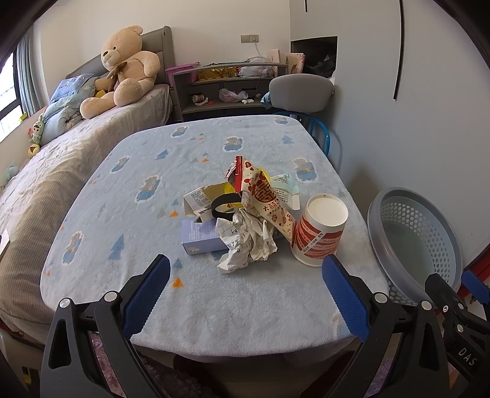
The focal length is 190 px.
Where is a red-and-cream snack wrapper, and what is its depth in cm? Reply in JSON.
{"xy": [259, 199], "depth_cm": 22.6}
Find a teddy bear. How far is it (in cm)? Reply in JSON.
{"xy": [137, 68], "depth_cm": 99.7}
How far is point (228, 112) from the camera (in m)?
1.235
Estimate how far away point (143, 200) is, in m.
0.349
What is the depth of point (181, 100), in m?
1.142
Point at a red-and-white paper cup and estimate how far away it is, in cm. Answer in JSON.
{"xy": [317, 234], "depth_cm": 20.3}
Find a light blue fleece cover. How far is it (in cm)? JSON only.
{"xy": [276, 304], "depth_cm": 20.7}
